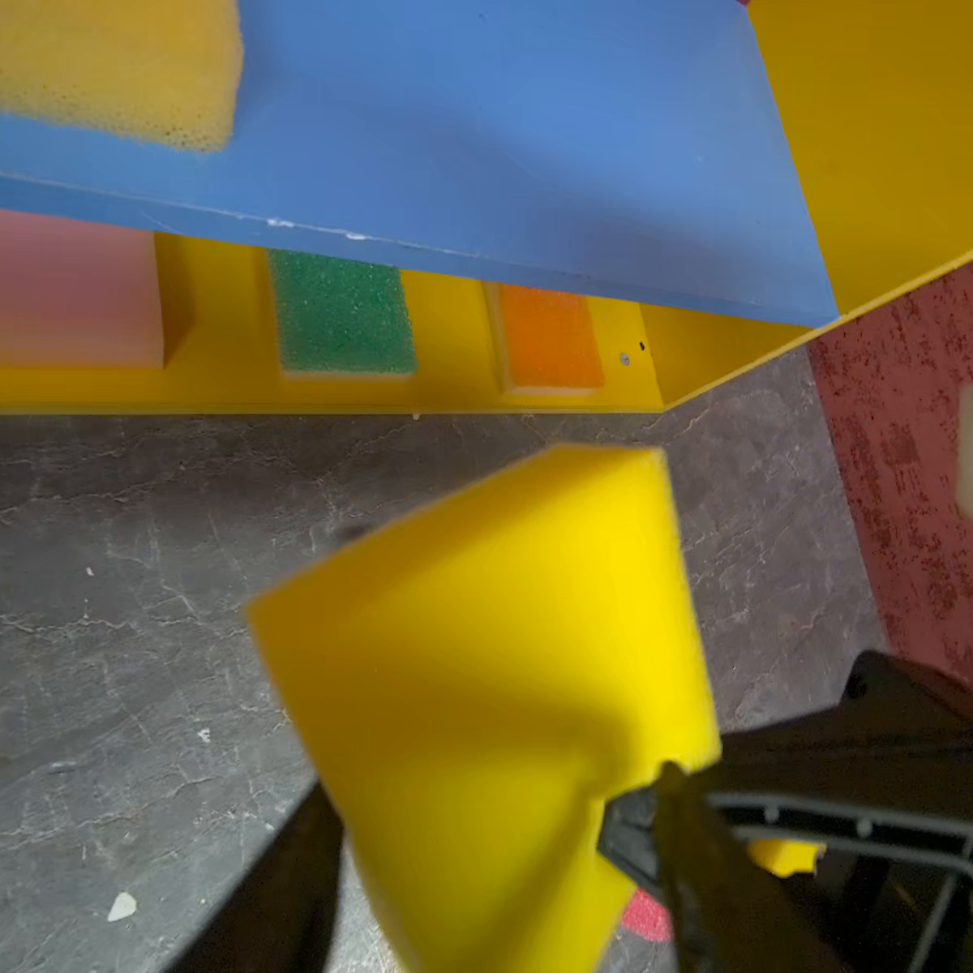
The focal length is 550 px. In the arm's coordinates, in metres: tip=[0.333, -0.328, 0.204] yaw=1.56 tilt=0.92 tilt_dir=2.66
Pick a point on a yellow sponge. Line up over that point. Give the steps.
Yellow sponge: pixel (130, 69)
Spot straight below the gripper: (496, 800)
Offset right in the image: about -0.077 m
Offset up in the image: about 0.137 m
Image right, in the arm's axes = (cos(yaw), sin(yaw)) = (cos(1.56), sin(1.56)) = (0.011, 1.000)
Image up, in the arm's axes = (-sin(yaw), cos(yaw)) = (-1.000, 0.011)
Move = offset right * image right + offset up * image up = -0.077 * (0.011, 1.000) + 0.137 * (-1.000, 0.011) = (-0.138, -0.075) m
Goal = tip + move = (0.333, -0.328) + (-0.138, -0.075) = (0.195, -0.403) m
Distance to move = sqrt((-0.138)^2 + (-0.075)^2) = 0.157 m
Lined up already (within 0.02 m)? 0.157 >= 0.02, so no
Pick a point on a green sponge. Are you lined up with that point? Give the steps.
Green sponge: pixel (341, 315)
Spot straight below the gripper: (496, 800)
Offset right in the image: about 0.001 m
Offset up in the image: about 0.182 m
Image right, in the arm's axes = (cos(yaw), sin(yaw)) = (cos(1.56), sin(1.56)) = (0.011, 1.000)
Image up, in the arm's axes = (-sin(yaw), cos(yaw)) = (-1.000, 0.011)
Move = offset right * image right + offset up * image up = 0.001 * (0.011, 1.000) + 0.182 * (-1.000, 0.011) = (-0.182, 0.003) m
Goal = tip + move = (0.333, -0.328) + (-0.182, 0.003) = (0.151, -0.325) m
Distance to move = sqrt((-0.182)^2 + 0.003^2) = 0.182 m
Lined up (within 0.02 m)? 0.182 >= 0.02, so no
